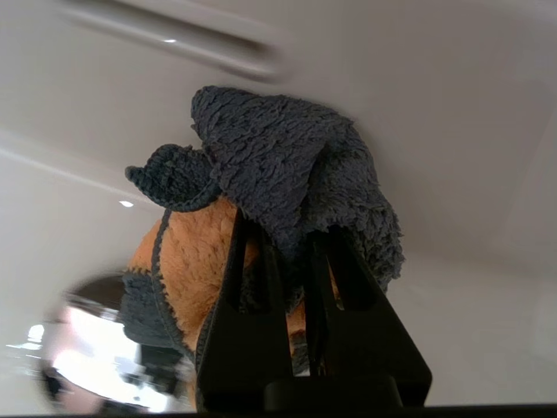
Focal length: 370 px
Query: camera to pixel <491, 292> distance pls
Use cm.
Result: Pixel <491, 292> sits about 16.8 centimetres away.
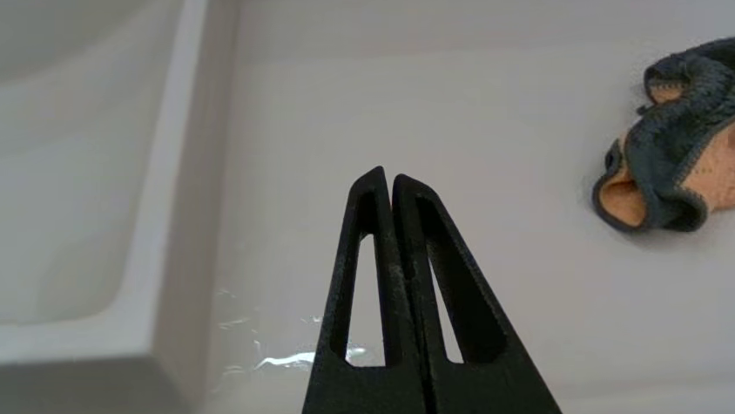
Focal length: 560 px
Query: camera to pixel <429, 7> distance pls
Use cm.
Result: Pixel <429, 7> sits about 42.5 centimetres away.
